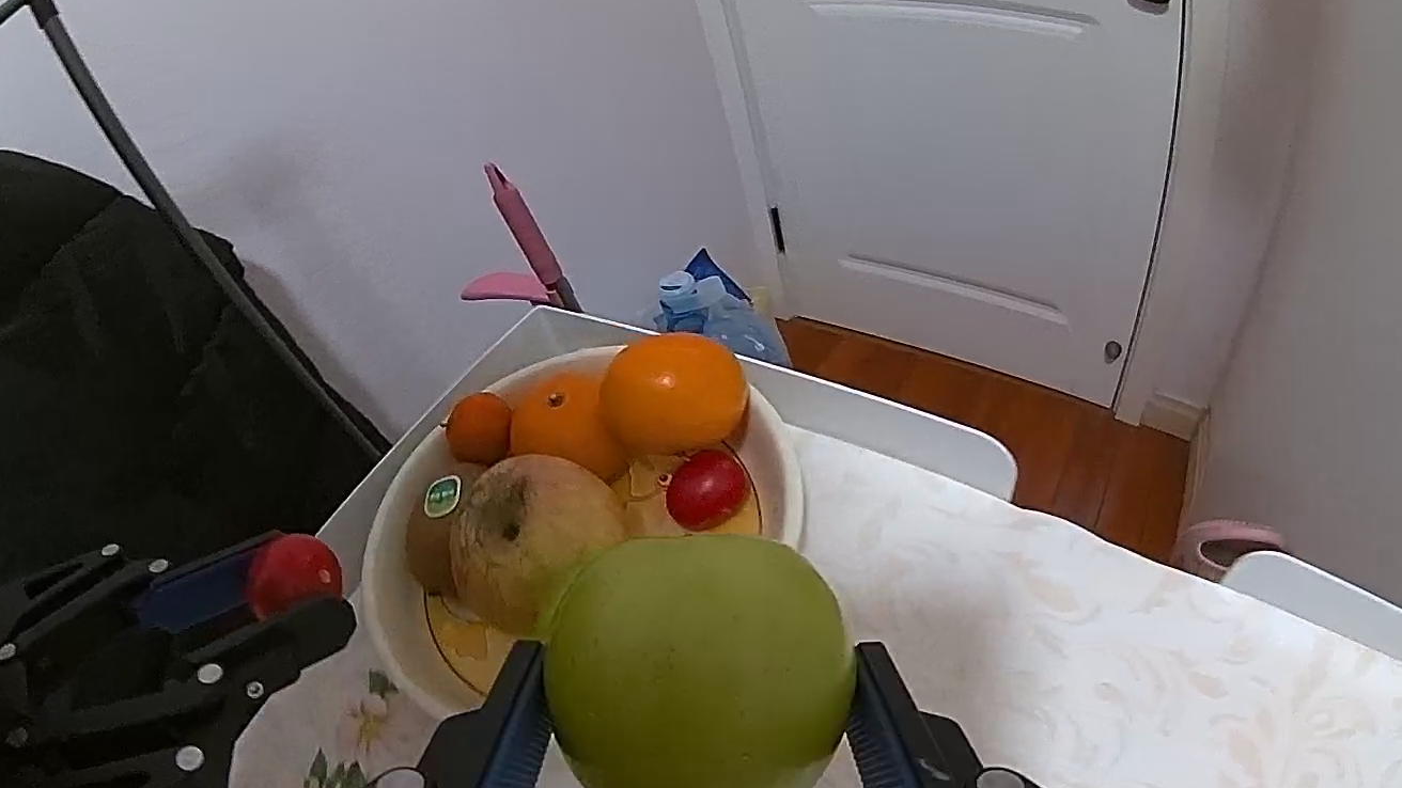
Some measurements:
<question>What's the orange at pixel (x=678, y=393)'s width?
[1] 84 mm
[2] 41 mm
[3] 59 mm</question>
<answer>3</answer>
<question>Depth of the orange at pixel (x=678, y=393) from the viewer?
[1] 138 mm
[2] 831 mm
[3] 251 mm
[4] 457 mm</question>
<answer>3</answer>
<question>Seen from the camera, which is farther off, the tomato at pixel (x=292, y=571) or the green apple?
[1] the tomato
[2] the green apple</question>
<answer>1</answer>
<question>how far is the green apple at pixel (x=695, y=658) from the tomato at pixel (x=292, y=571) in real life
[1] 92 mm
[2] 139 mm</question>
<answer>2</answer>
